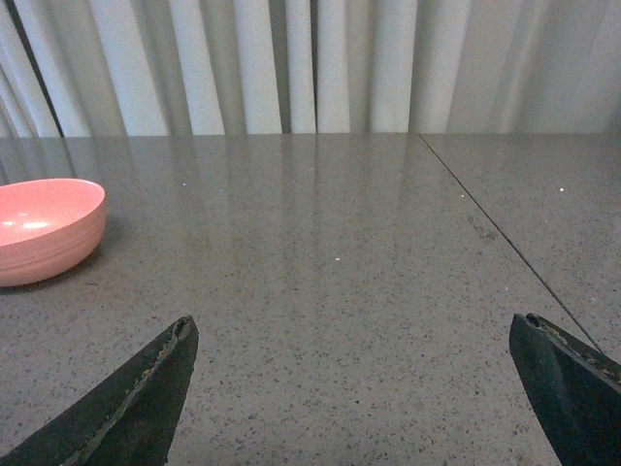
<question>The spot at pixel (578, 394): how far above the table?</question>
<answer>about 5.0 in</answer>
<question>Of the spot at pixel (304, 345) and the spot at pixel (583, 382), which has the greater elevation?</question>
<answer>the spot at pixel (583, 382)</answer>
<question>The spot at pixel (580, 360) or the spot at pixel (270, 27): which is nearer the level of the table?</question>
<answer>the spot at pixel (580, 360)</answer>
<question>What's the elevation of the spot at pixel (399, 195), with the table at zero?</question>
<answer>about 0.0 in</answer>
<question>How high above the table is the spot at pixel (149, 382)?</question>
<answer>about 5.2 in</answer>
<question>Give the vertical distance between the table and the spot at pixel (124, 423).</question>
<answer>about 5.2 in</answer>
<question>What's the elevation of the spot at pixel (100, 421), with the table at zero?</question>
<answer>about 5.3 in</answer>
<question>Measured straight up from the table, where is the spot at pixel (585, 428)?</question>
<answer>about 4.8 in</answer>
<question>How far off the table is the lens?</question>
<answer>about 7.6 in</answer>
